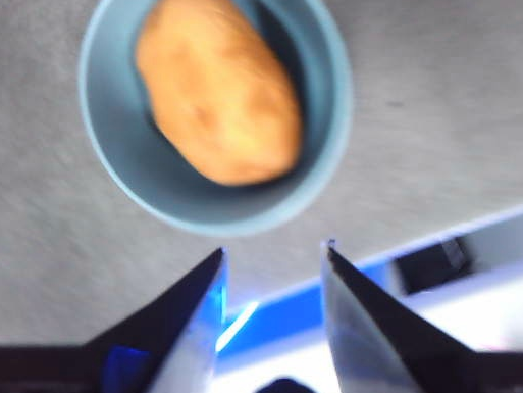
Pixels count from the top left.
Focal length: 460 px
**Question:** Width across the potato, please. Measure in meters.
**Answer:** Approx. 0.067 m.

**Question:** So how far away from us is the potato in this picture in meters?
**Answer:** Approx. 0.203 m.

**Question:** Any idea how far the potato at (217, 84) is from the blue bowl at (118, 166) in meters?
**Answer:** Approx. 0.069 m.

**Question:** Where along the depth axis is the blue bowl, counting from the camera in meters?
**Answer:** Approx. 0.229 m.

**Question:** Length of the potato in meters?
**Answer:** Approx. 0.098 m.

